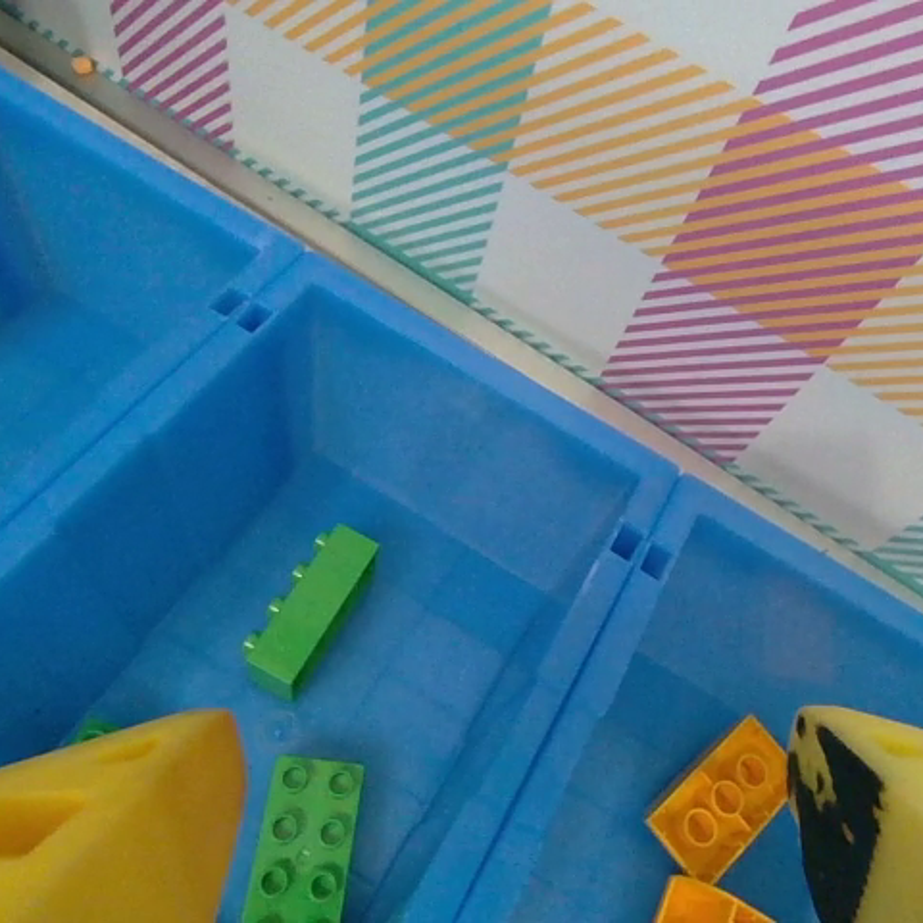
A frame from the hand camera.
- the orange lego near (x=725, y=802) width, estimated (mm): 34
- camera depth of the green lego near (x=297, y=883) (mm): 249
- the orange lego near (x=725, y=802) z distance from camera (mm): 294
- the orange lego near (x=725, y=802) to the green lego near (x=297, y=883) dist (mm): 162
